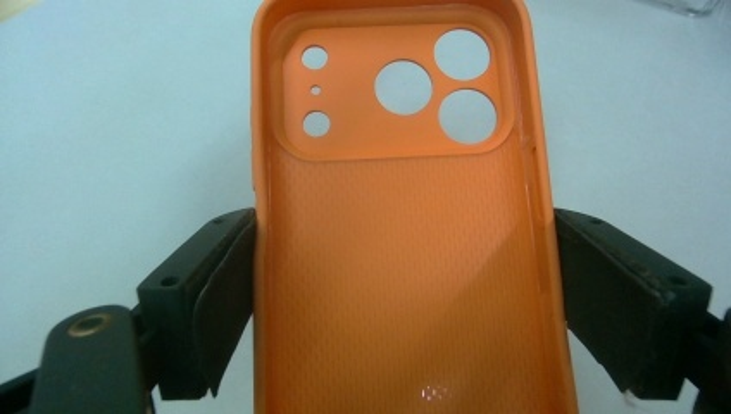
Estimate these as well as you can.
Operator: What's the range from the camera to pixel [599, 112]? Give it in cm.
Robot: ~18.0 centimetres
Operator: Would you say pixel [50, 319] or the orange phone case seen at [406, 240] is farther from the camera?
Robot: pixel [50, 319]
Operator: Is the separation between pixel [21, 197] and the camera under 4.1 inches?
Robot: nope
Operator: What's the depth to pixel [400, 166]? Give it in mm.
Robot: ~95 millimetres
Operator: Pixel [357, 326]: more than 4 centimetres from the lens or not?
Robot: yep
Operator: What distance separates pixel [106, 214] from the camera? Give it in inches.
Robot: ~6.7 inches
